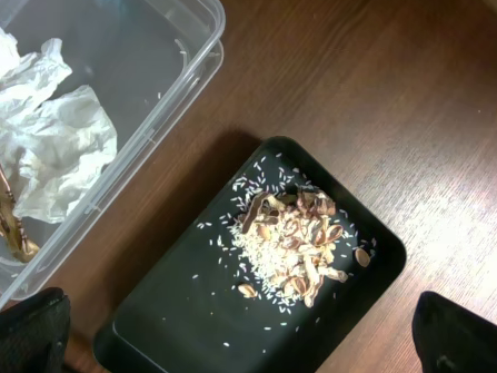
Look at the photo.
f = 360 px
**Which way is the white napkin seen at (53,136), left or right of the gripper jaws? Return JSON.**
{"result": "left"}

**Gripper-frame vertical error to the shallow black tray seen at (169,329)? Use cm. Return JSON. Positive means up.**
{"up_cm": -22.4}

**How far must the end effector move forward until its tips are level with the white napkin seen at (53,136)? Use cm. Return JSON.**
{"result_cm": 23.7}

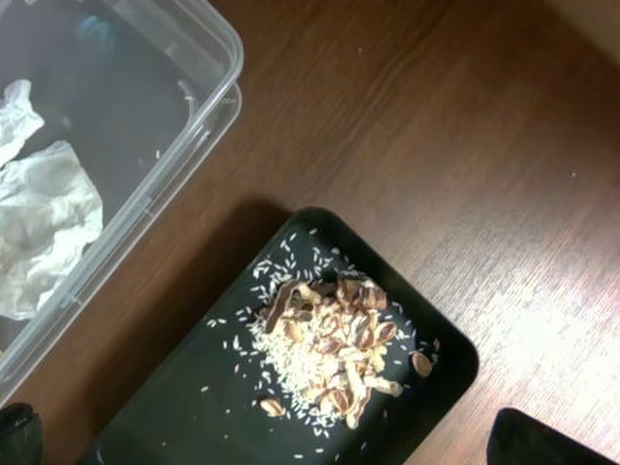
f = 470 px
**Which way is the shallow black tray seen at (174,452), left or right of the gripper jaws? Return JSON.**
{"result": "left"}

**Gripper-frame vertical error to the shallow black tray seen at (174,452)? Use cm. Return JSON. Positive means up.**
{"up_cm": -22.1}

**How far must the end effector move forward until its tips are level with the shallow black tray seen at (174,452)? Use cm. Return JSON.**
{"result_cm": 19.9}

